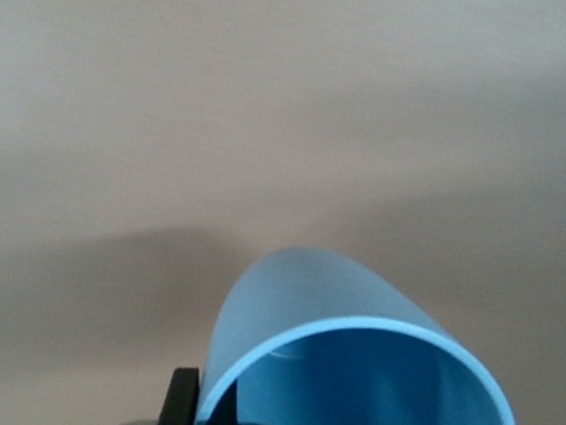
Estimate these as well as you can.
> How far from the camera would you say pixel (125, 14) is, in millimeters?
Approximately 280 mm.
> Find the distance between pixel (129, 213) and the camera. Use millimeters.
Approximately 304 mm.
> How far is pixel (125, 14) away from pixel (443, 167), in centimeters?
Approximately 20 cm.
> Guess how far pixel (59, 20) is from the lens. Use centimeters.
Approximately 28 cm.
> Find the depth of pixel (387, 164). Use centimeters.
Approximately 31 cm.
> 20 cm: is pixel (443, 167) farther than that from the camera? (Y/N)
Y.
